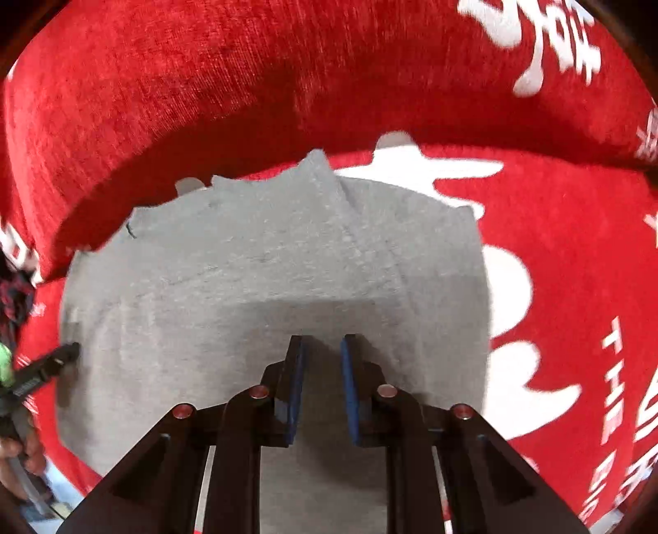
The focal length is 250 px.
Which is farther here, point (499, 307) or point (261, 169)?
point (261, 169)

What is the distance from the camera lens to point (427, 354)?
0.425 feet

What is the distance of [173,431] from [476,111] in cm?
27.6

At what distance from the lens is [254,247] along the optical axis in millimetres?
175

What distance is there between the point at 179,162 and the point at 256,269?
130 mm

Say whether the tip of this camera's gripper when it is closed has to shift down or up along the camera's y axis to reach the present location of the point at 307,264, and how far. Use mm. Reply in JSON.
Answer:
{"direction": "up", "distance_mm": 44}

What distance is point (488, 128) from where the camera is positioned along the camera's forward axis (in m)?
0.163

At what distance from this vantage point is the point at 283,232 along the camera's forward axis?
6.91 inches

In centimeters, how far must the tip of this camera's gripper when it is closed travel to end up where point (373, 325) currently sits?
3.0

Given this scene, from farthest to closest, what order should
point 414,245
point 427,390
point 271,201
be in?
point 271,201, point 414,245, point 427,390

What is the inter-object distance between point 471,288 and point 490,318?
0.023m

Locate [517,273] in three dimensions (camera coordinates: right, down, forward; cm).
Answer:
(13.2, -0.2, 13.5)

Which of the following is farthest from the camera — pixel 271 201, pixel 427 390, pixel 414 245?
pixel 271 201

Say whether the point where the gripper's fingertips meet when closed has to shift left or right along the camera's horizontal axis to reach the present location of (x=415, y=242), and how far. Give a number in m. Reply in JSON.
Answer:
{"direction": "right", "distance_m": 0.057}

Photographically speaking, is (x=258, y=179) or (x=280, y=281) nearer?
(x=280, y=281)

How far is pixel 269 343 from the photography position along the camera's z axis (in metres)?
0.147

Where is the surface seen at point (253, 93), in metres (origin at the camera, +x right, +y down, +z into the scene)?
(-0.049, -0.126, 0.133)

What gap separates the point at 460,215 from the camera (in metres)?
0.154

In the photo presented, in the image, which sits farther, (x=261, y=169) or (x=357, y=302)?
(x=261, y=169)

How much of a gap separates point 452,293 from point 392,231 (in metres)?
0.056

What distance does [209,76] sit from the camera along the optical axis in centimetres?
11.2

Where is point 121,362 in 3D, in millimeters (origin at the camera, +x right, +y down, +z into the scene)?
(-180, 76, 157)

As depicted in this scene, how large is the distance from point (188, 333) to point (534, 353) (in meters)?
0.238

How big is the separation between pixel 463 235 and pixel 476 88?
0.399 ft

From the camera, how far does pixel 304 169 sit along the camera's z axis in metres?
0.197

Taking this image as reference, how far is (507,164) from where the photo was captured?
173 millimetres

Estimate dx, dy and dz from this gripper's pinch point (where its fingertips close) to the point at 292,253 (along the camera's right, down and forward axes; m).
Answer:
(-0.023, -0.052, 0.037)
